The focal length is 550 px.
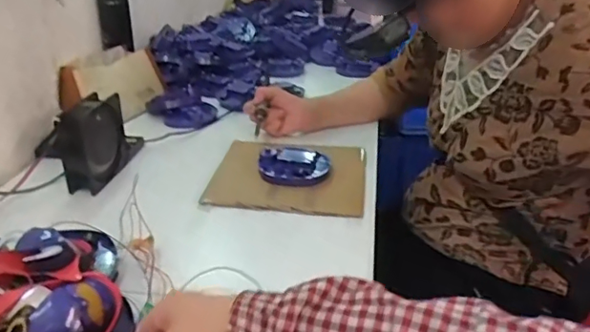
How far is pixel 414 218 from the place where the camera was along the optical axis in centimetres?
88.2

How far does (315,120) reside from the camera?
0.976 m

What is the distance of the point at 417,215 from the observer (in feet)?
2.871

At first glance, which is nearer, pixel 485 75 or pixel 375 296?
pixel 375 296

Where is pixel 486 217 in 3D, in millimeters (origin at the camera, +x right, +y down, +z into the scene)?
(277, 75, 792)

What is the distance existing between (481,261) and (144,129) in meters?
0.630

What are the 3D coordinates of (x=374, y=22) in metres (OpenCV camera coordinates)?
(0.094, -0.170, 0.649)

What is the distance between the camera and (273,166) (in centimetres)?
80.5

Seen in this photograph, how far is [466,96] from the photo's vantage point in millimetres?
760

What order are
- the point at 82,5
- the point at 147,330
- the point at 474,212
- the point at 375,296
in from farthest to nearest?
the point at 82,5 > the point at 474,212 > the point at 147,330 > the point at 375,296

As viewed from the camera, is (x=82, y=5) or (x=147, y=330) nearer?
(x=147, y=330)

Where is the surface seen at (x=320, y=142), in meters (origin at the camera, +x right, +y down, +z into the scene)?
(0.042, -0.039, 0.919)

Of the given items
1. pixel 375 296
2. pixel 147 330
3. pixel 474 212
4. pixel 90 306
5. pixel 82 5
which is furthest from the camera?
pixel 82 5

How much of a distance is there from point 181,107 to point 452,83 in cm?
49.4

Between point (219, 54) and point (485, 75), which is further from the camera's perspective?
point (219, 54)

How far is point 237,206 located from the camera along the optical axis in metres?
0.752

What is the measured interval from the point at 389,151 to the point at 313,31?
370 millimetres

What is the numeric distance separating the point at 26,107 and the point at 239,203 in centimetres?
38.8

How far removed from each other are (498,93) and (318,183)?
0.891 ft

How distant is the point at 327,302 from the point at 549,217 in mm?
488

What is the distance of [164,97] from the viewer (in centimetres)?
105.4

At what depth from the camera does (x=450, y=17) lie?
0.692 meters

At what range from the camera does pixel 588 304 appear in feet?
2.756
